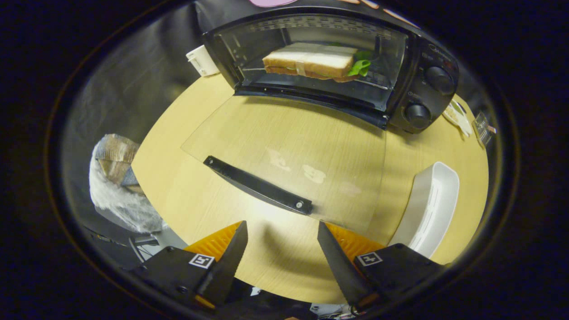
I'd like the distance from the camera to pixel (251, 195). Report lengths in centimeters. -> 18.4
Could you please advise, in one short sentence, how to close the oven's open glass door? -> Lift the door gently by its black handle and swing it upward until it shuts.
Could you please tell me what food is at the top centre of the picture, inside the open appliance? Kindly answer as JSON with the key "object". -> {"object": "sandwich"}
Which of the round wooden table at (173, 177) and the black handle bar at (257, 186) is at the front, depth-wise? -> black handle bar
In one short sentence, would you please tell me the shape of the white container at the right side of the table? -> It is a long, narrow, open-topped tray with raised sides.
